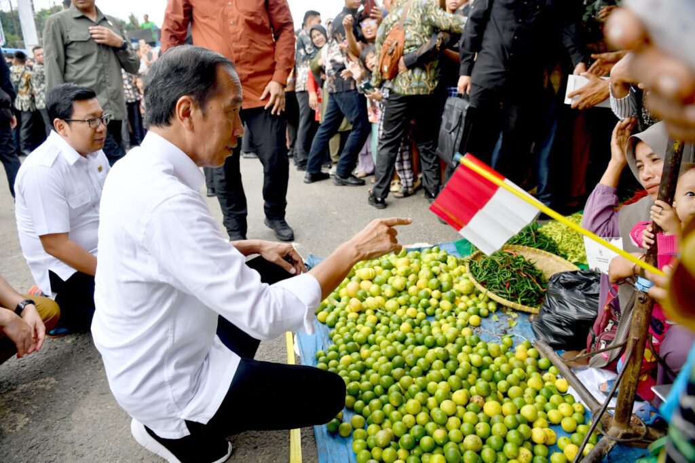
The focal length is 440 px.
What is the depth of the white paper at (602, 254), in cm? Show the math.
Edge pixels: (584, 247), (622, 247)
Physical size ~ 21.5 cm
Apparent size = 622 - 584 = 38 px
Depth = focal length * physical size / apparent size = 440 * 21.5 / 38 = 248.9 cm
